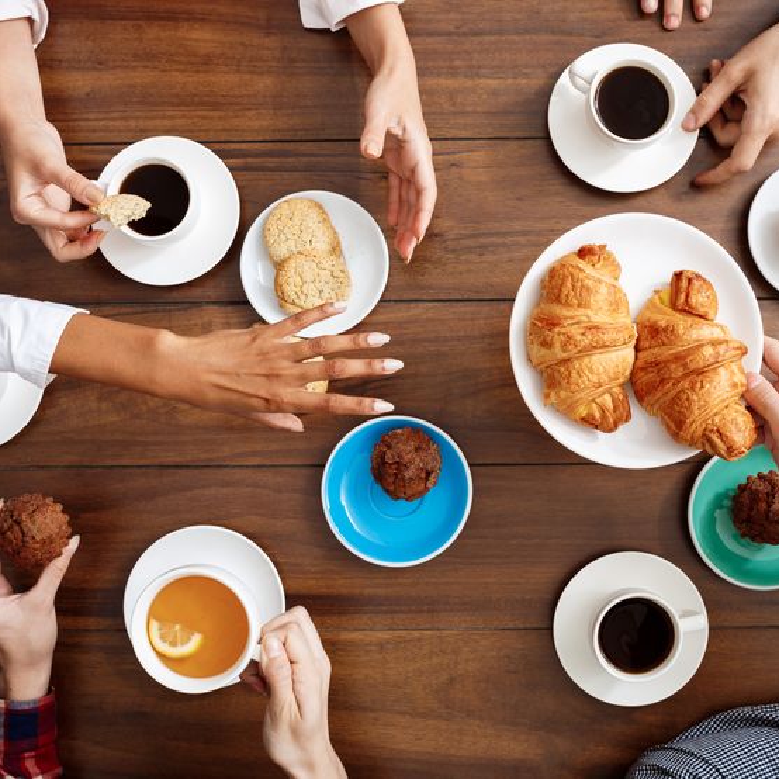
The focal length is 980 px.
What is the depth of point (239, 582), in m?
0.99
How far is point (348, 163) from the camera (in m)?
1.06
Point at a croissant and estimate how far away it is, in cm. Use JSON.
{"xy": [584, 339], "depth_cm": 89.4}
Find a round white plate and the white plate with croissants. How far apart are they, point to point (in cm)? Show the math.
Round white plate: at (637, 279), depth ≈ 98.5 cm
White plate with croissants: at (637, 343), depth ≈ 95.0 cm
Gap in the image plane ≈ 6.7 cm
Depth gap = 98.5 - 95.0 = 3.5 cm
Total distance = √(gap in the image plane² + depth gap²) = √(6.7² + 3.5²) = 7.6 cm
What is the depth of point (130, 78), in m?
1.08
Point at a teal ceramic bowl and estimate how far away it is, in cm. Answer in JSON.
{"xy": [743, 550], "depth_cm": 102.6}
